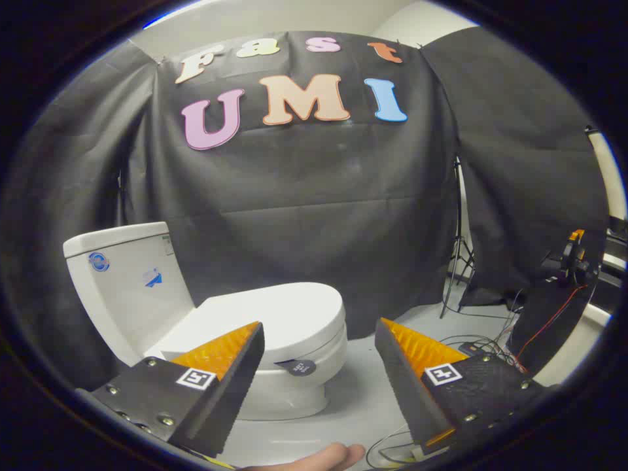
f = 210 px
the spot at pixel column 330, row 252 camera depth: 84 cm.
camera range to the spot at pixel column 373, row 306: 90 cm.
the spot at pixel column 203, row 212 distance from the spot at pixel column 347, row 98: 86 cm.
